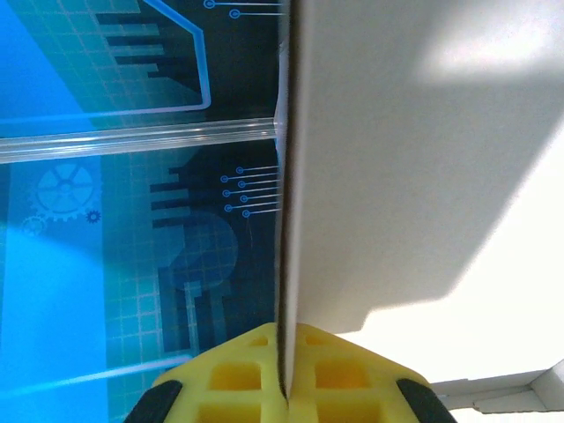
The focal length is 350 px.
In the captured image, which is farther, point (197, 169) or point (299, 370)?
point (197, 169)

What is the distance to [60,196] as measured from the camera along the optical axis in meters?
0.759

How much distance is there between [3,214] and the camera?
2.397 feet

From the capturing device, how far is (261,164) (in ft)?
2.792

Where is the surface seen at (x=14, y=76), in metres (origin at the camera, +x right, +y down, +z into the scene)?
(-0.471, -0.243, 0.599)

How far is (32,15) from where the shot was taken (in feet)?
1.646

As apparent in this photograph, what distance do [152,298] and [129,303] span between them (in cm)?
4.8

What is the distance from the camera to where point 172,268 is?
2.446 feet

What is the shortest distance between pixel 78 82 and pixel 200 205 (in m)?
0.336

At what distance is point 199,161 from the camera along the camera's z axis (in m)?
0.829

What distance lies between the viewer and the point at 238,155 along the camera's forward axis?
2.786 ft

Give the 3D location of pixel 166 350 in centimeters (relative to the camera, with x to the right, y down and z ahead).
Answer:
(-23.8, 27.4, 69.5)

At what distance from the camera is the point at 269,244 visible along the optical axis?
0.792 meters

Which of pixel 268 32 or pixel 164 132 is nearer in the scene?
pixel 268 32

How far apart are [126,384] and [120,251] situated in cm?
26.7

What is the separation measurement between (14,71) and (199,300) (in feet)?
1.760

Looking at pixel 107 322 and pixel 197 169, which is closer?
pixel 107 322
